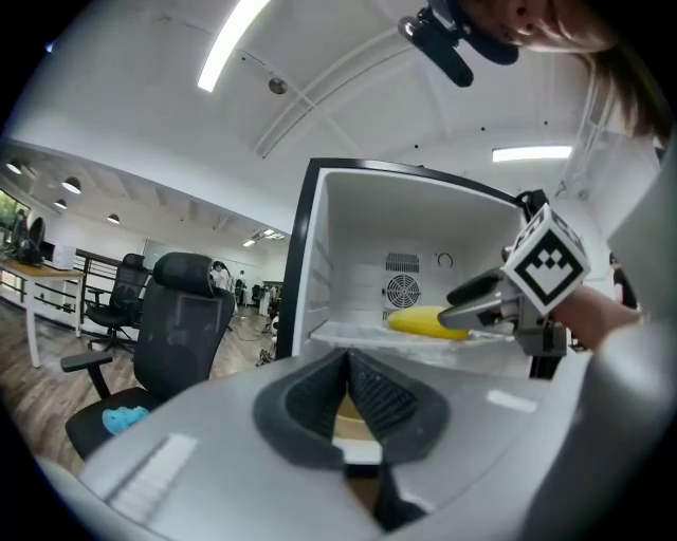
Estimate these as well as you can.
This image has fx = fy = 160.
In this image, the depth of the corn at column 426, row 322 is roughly 242 millimetres.
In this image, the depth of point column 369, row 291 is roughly 385 millimetres.
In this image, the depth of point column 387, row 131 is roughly 1889 millimetres.
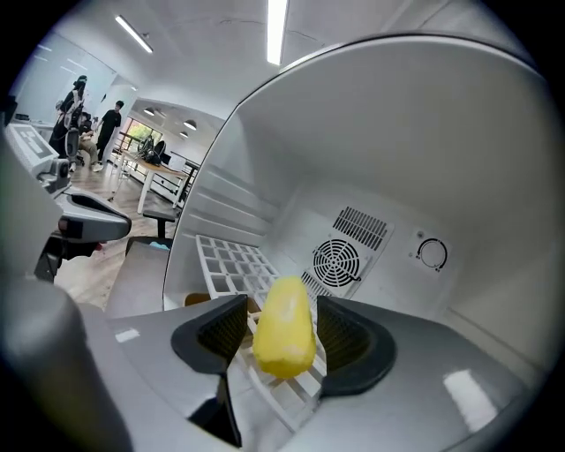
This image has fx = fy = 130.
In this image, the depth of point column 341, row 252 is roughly 212 millimetres.
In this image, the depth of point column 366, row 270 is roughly 182 millimetres.
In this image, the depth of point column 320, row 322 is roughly 87 millimetres.
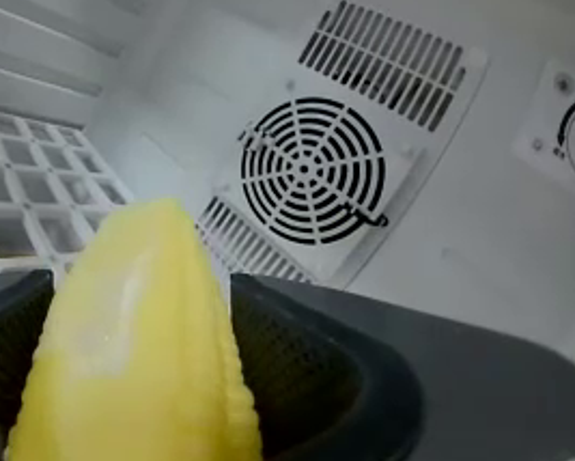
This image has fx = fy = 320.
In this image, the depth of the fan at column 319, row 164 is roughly 185 millimetres.
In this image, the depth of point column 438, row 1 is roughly 159 millimetres.
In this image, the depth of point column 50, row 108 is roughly 190 millimetres.
